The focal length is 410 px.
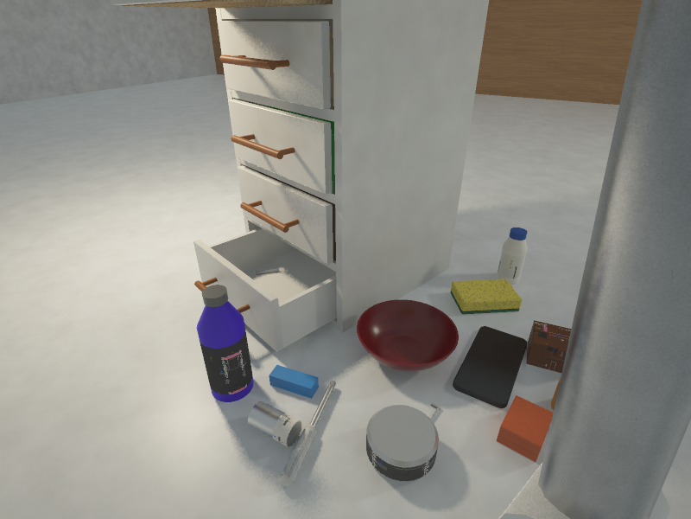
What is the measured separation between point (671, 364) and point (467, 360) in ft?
1.408

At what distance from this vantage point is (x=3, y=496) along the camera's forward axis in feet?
1.493

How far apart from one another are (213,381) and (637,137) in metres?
0.527

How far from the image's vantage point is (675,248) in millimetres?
186

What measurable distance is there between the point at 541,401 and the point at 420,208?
349 mm

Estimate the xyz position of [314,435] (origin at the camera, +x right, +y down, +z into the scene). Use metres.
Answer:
(-0.038, 0.218, 0.509)

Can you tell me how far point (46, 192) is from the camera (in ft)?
4.108

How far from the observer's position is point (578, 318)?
9.67 inches

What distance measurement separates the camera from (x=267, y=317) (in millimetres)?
610

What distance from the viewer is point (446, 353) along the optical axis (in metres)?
0.613

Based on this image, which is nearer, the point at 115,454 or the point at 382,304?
the point at 115,454

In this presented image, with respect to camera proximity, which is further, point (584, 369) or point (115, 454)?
point (115, 454)

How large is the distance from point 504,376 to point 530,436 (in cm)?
11.8

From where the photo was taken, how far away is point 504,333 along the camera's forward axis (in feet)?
2.227

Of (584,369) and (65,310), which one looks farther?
(65,310)

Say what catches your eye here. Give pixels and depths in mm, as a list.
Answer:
- screwdriver [304,442]: 494 mm
- bottle [512,256]: 788 mm
- bowl [407,335]: 681 mm
- phone [491,367]: 613 mm

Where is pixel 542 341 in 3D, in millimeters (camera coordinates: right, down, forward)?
(292, 121, 609)

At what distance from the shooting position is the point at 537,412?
1.694ft
